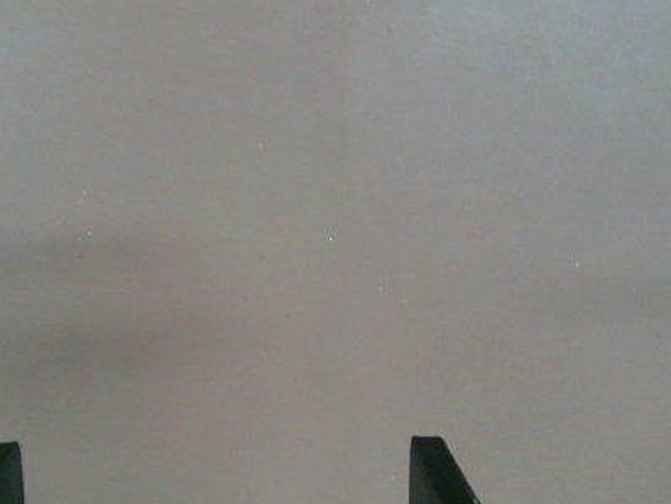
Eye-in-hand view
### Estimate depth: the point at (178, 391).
59 centimeters

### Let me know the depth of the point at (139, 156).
54 centimeters

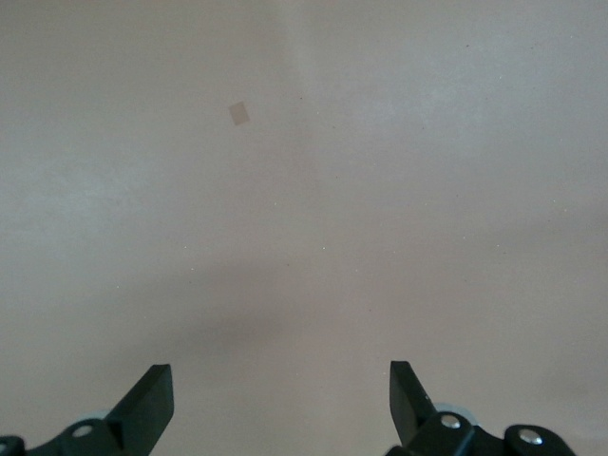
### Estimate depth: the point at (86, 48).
54 centimeters

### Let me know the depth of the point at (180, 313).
60 centimeters

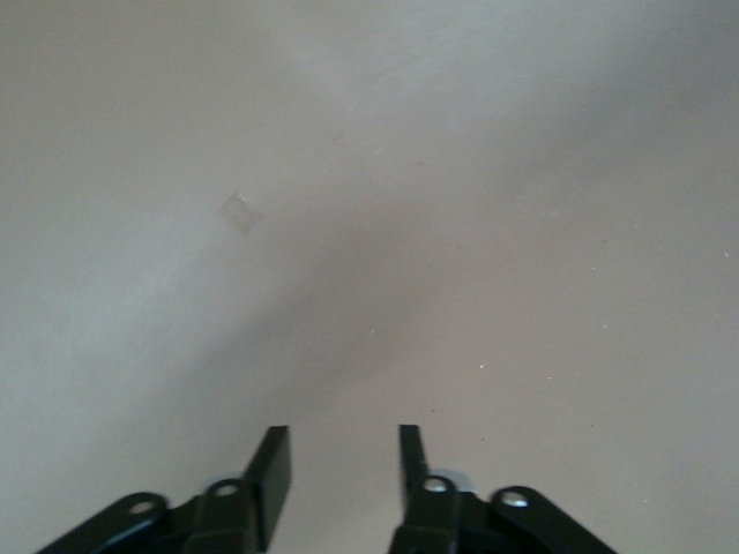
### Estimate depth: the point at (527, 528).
10 centimeters

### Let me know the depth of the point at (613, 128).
33 centimeters

